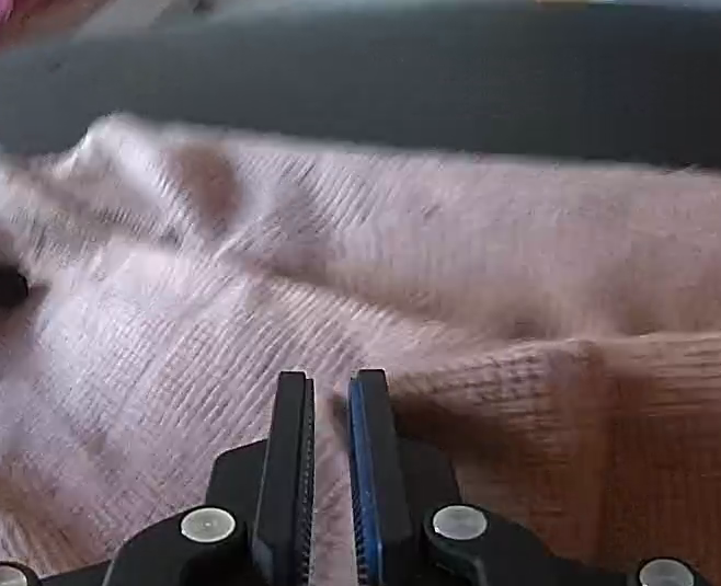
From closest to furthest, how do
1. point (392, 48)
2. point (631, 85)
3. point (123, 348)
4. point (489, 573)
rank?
1. point (489, 573)
2. point (123, 348)
3. point (631, 85)
4. point (392, 48)

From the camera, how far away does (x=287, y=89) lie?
0.34 meters

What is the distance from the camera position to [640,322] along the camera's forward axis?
0.16m

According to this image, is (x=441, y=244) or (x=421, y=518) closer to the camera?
(x=421, y=518)

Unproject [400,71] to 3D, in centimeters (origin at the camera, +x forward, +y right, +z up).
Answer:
(32.7, 2.1, 11.1)

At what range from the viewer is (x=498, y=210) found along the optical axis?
0.20 metres

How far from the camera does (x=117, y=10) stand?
152.9 cm

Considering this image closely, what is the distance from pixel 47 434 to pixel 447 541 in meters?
0.15

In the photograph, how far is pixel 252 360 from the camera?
0.18m

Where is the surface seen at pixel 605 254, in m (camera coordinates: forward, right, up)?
(0.177, 0.067, 0.009)

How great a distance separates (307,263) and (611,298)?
0.09 meters

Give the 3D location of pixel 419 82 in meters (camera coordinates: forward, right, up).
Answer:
(0.316, 0.029, 0.101)

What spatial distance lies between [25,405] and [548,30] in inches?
11.60

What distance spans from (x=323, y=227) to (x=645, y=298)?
0.335ft

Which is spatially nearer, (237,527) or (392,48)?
(237,527)

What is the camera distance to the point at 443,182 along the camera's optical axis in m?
0.21

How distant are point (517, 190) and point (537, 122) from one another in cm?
8.9

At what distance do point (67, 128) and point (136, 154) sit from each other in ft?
0.53

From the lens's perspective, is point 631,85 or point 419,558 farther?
point 631,85

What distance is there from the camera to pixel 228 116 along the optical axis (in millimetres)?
339

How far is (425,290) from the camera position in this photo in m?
0.19

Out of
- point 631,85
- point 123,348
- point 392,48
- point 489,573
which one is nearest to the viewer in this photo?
point 489,573

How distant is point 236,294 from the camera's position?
0.636ft
